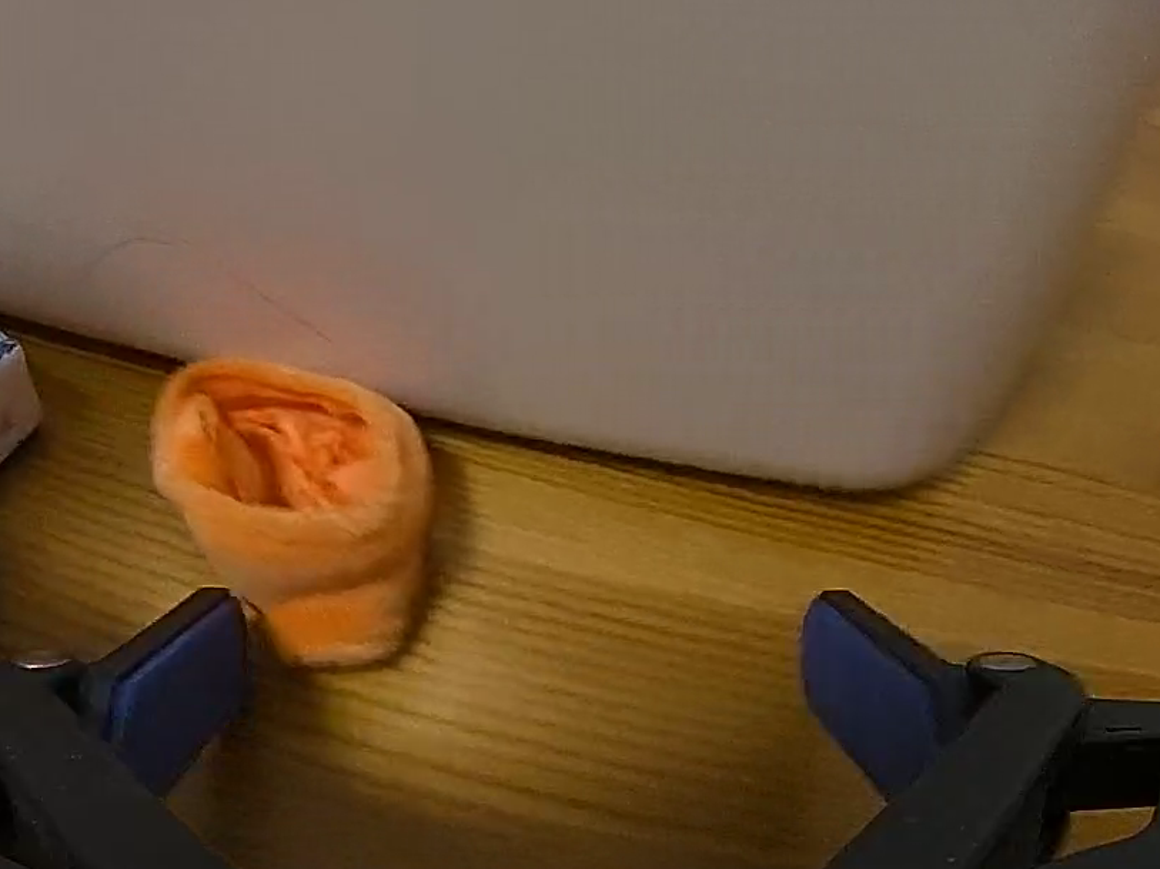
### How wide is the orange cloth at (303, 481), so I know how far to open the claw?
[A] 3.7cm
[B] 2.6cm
[A]

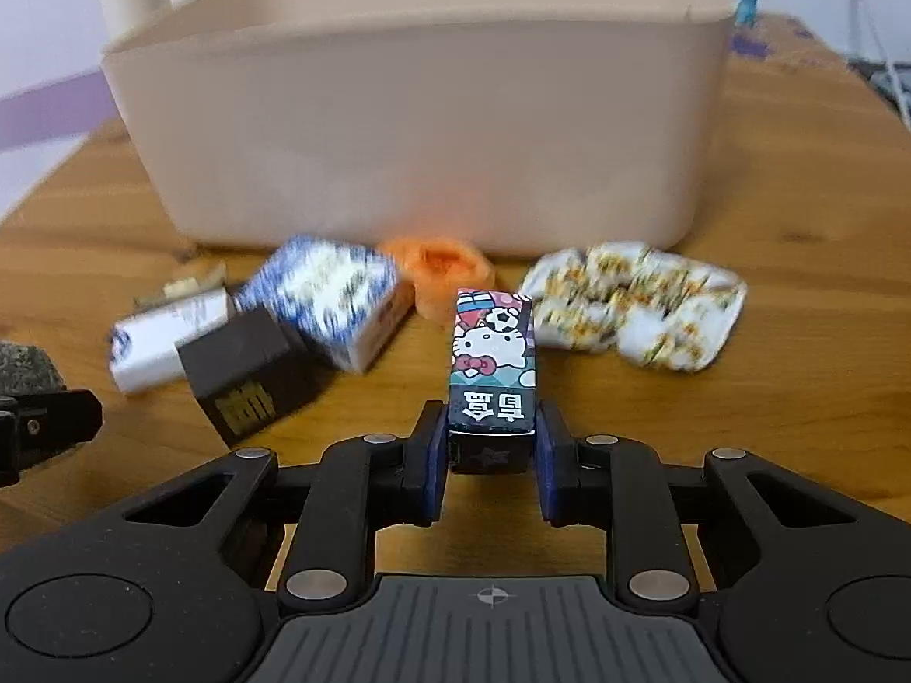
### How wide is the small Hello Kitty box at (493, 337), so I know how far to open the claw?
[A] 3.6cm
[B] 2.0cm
[B]

